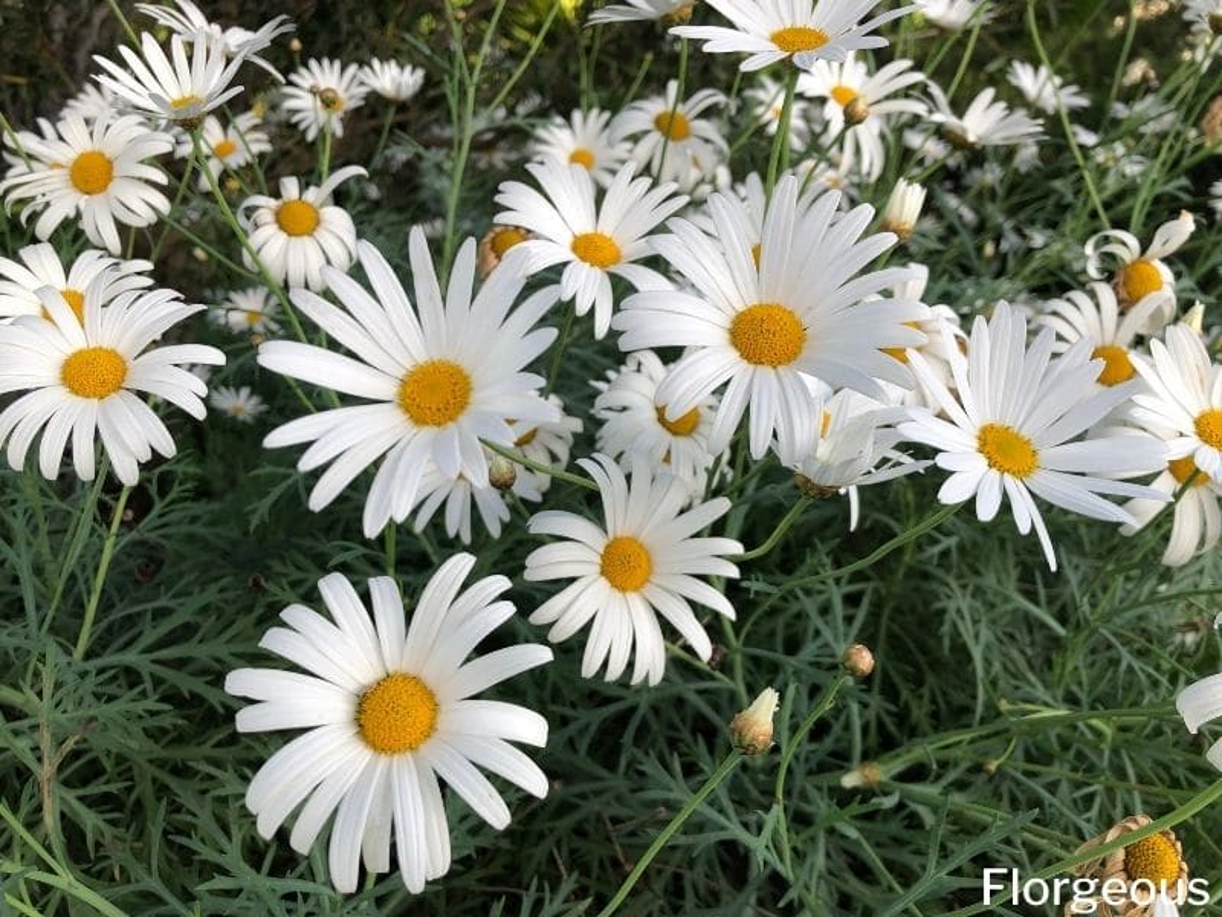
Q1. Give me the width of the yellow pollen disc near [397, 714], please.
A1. 1.5 centimetres

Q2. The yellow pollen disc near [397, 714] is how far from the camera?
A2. 26.5 centimetres

